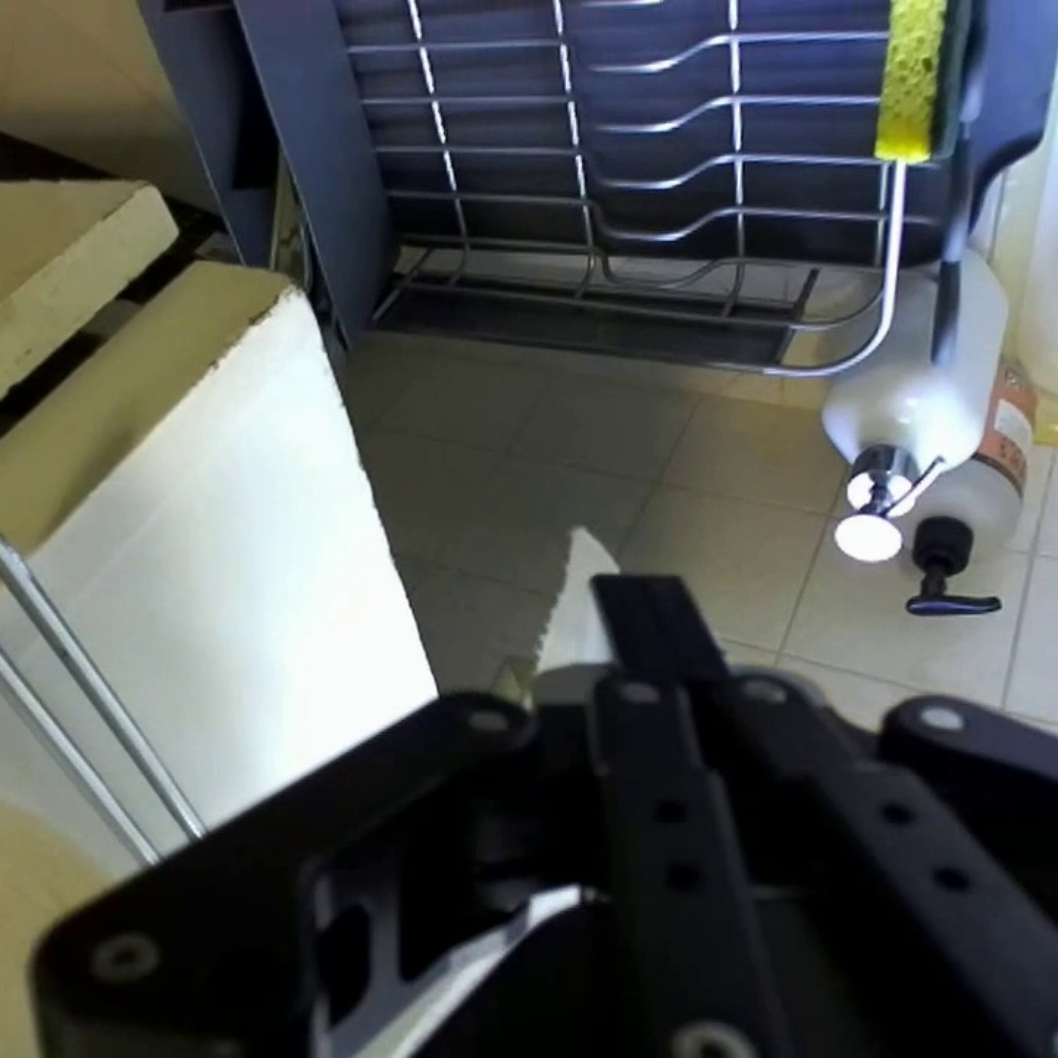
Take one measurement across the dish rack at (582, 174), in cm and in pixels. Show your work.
Actual size ≈ 38.0 cm
Opposite edges: (215, 188), (983, 188)
Apparent size = 983 − 215 = 768 px
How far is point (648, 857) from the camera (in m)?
0.091
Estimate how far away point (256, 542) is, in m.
0.344
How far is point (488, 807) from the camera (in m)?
0.118
